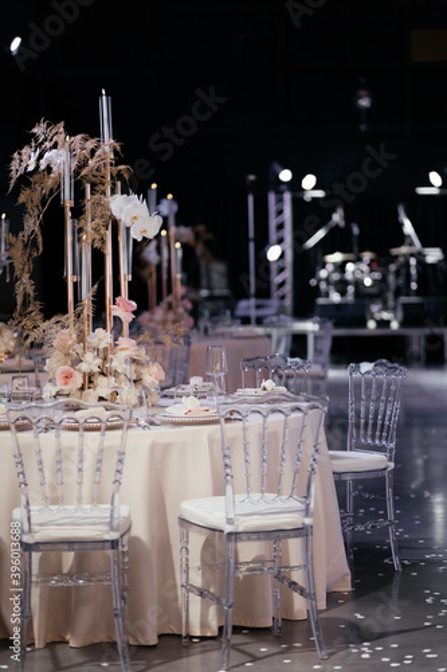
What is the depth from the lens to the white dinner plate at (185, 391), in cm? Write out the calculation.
Edges: (162, 395), (213, 389)
Actual size parallel to the image plane ≈ 23.1 cm
Apparent size = √((213 − 162)² + (395 − 389)²) = 51 px
Focal length ≈ 1070 px
Depth = focal length × actual size ÷ apparent size = 1070 × 23.1 ÷ 51 = 484.6 cm
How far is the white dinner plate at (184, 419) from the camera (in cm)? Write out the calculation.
Edges: (159, 419), (218, 419)
Actual size parallel to the image plane ≈ 23.3 cm
Apparent size = 218 − 159 = 59 px
Depth = focal length × actual size ÷ apparent size = 1070 × 23.3 ÷ 59 = 422.6 cm
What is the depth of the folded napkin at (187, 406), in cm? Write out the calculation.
Edges: (164, 410), (216, 410)
Actual size parallel to the image plane ≈ 20.5 cm
Apparent size = 216 − 164 = 52 px
Depth = focal length × actual size ÷ apparent size = 1070 × 20.5 ÷ 52 = 421.8 cm
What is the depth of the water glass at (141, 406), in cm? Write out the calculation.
Edges: (142, 388), (142, 427)
Actual size parallel to the image plane ≈ 15.5 cm
Apparent size = 427 − 388 = 39 px
Depth = focal length × actual size ÷ apparent size = 1070 × 15.5 ÷ 39 = 425.3 cm
